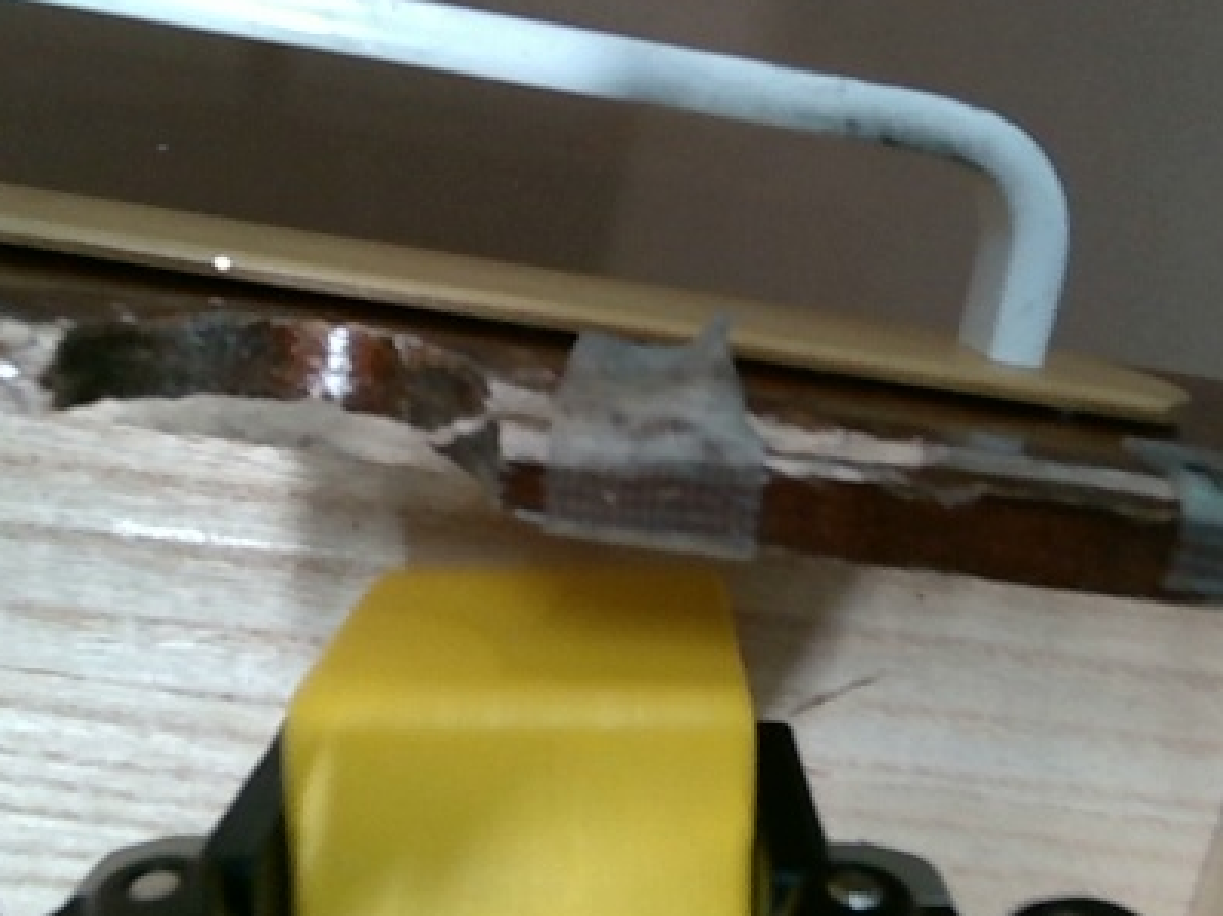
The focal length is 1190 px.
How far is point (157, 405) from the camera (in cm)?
11.3
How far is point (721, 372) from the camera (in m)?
0.125
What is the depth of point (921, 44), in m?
0.275
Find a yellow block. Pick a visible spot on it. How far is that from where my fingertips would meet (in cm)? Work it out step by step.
Where the fingertips would meet: at (545, 785), depth ≈ 16.4 cm
Yellow block: at (516, 745), depth ≈ 12.6 cm
Forward = object depth − fingertip depth = 12.6 − 16.4 = -3.8 cm
Right of the fingertips ≈ -0.1 cm
Down from the fingertips ≈ -1.8 cm
Total distance = √(forward² + right² + down²) = √((-3.8)² + (-0.1)² + (-1.8)²) = 4.2 cm
